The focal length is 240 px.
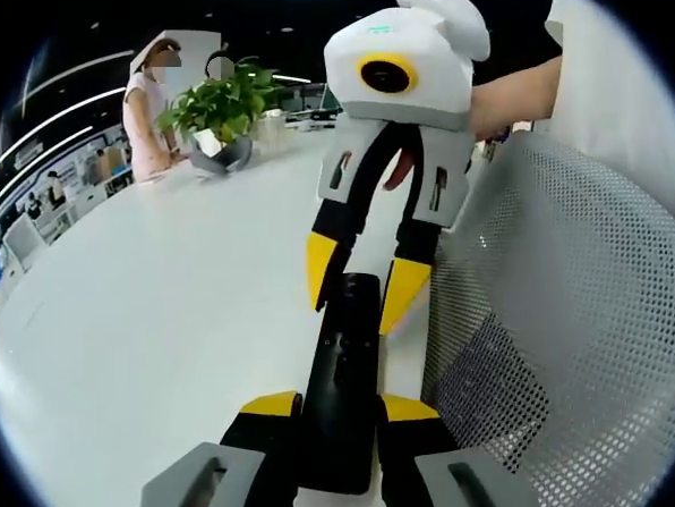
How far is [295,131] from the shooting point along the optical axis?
1256mm

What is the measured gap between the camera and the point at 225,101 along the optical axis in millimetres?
472

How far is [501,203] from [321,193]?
0.163 meters

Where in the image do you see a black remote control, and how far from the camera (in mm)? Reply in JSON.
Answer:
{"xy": [343, 374], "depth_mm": 109}

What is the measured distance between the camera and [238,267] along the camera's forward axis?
0.221 metres

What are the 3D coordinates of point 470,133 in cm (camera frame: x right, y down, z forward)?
(7.4, -7.0, 10.8)

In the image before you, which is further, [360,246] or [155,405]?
[360,246]

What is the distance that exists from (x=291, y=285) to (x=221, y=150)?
21.38 inches

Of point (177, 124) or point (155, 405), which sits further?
point (177, 124)

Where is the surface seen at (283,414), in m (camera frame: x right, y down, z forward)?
(-0.022, 0.064, 0.079)

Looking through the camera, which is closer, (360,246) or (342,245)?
(342,245)

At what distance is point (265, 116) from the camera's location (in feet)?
1.795

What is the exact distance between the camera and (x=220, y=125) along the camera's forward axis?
51.1cm

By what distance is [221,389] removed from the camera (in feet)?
0.389

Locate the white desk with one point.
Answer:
(137, 323)

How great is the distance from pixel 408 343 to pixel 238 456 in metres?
0.128

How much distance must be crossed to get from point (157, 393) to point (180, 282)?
0.119 metres

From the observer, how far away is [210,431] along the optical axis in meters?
0.094

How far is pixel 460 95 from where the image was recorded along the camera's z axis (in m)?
0.087
